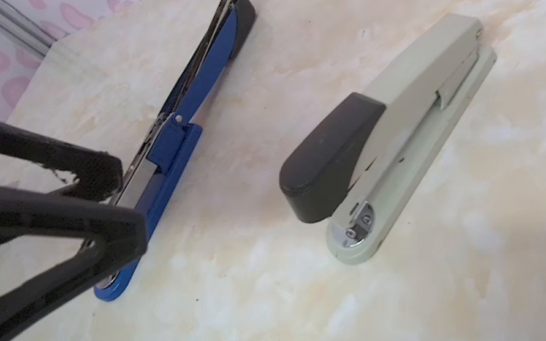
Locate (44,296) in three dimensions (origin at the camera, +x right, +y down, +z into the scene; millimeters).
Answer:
(-64, 35, 142)

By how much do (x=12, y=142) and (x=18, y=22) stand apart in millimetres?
775

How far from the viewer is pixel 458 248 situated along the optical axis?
19.7 cm

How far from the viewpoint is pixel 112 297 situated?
365mm

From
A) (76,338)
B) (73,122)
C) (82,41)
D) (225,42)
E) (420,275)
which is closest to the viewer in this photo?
(420,275)

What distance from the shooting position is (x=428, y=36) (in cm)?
22.4

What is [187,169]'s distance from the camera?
0.389 m

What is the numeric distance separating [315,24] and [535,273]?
275 mm

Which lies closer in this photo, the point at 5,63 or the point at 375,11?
the point at 375,11

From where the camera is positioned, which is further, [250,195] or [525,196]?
[250,195]

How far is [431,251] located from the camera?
0.678 feet

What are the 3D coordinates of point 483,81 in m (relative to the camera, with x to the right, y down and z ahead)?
(0.130, -0.052, 0.232)

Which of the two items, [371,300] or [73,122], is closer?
[371,300]

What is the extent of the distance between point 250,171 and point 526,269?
0.700 ft

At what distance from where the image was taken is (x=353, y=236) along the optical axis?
0.234m

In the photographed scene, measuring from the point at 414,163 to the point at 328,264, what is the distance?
0.252 ft

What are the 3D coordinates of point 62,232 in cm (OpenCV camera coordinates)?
(-5.8, 1.7, 13.8)

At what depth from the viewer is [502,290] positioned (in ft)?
0.573

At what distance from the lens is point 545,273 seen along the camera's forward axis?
16.5cm

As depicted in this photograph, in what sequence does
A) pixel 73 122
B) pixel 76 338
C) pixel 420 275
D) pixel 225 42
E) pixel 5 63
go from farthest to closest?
pixel 5 63, pixel 73 122, pixel 225 42, pixel 76 338, pixel 420 275

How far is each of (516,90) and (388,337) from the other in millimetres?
149

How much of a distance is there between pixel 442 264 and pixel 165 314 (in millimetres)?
206

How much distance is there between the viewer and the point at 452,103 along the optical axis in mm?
231
